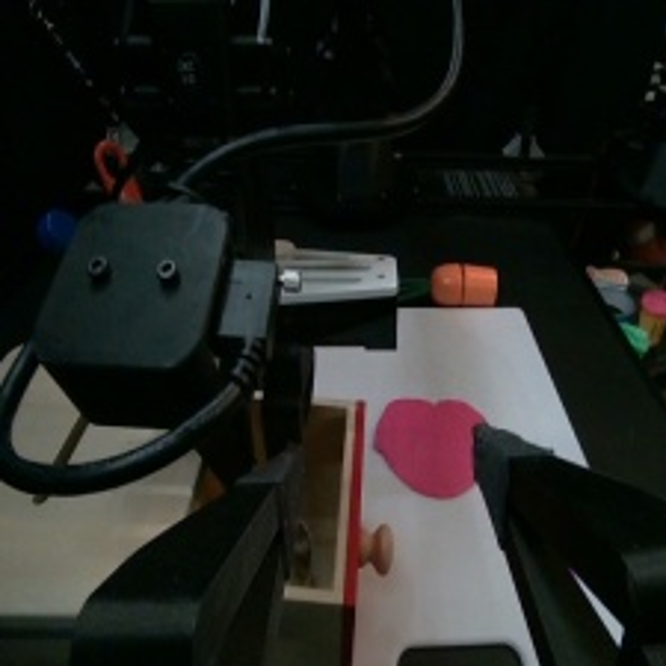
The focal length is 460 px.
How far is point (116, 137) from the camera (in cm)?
80.3
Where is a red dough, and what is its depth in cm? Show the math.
Location: (430, 445)
Edges: (417, 491), (433, 403)
Size in the image = √((433 - 417)² + (491 - 403)²) = 89 px
Physical size ≈ 8.2 cm
Depth = focal length × physical size / size in the image = 460 × 8.2 / 89 = 42.4 cm
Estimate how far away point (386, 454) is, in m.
0.40
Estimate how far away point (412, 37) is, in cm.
87.2
